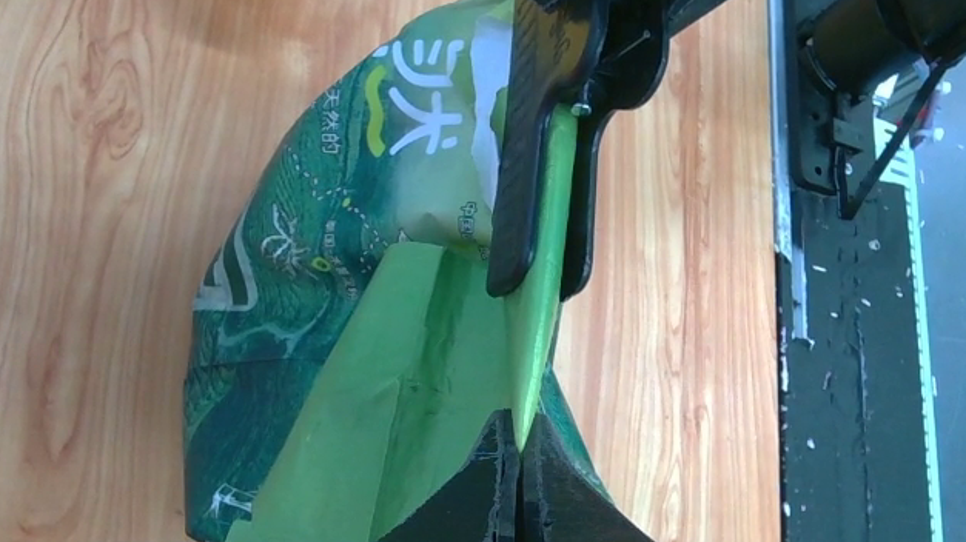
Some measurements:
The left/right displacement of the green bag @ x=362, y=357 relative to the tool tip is 4.0 cm to the left.
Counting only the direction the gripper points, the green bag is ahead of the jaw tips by 2.3 cm.
